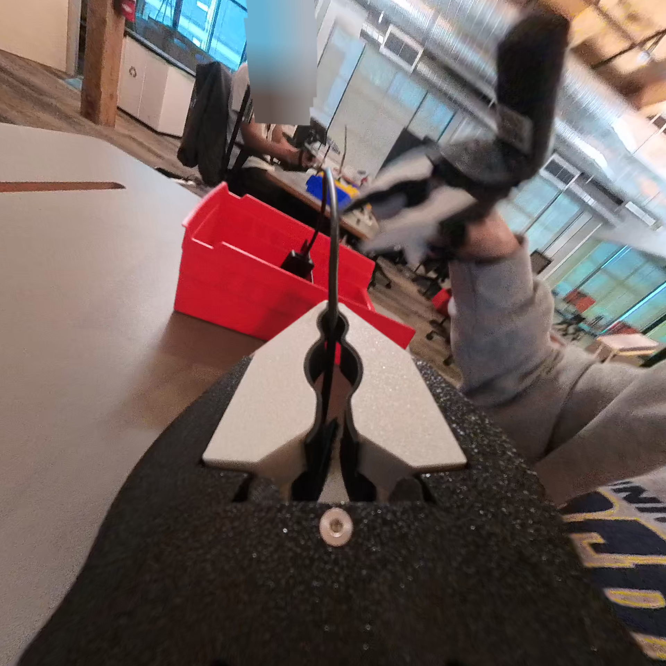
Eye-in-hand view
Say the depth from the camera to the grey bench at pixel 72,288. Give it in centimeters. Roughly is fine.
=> 26 centimeters
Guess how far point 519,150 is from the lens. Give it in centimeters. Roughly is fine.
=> 24 centimeters
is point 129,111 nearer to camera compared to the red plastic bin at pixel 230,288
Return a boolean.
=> false
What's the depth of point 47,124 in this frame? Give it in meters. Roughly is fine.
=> 2.13 meters
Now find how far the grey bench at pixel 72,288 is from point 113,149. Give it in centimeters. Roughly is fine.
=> 49 centimeters
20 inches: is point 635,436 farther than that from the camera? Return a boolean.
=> false
